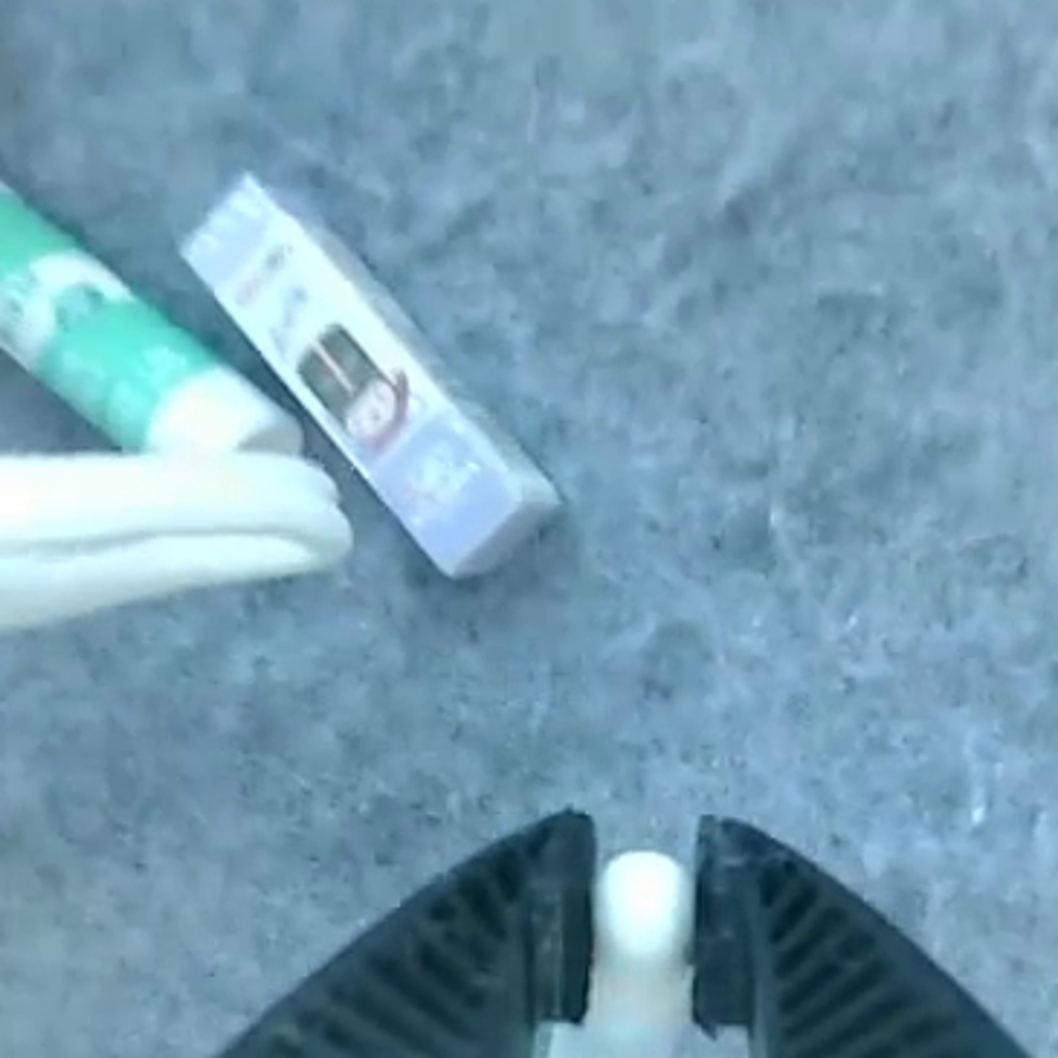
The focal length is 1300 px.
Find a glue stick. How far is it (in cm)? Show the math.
Pixel: (27, 302)
Opposite edges: (11, 357), (92, 258)
Size in pixels = √((92 - 11)² + (357 - 258)²) = 128 px
True size ≈ 1.9 cm
Distance = focal length · true size / size in pixels = 1300 · 1.9 / 128 = 19.3 cm
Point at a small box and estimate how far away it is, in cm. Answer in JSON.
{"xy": [366, 378], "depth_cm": 17.9}
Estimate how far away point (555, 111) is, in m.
0.18
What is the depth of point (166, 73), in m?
0.20
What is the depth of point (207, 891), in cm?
21.1
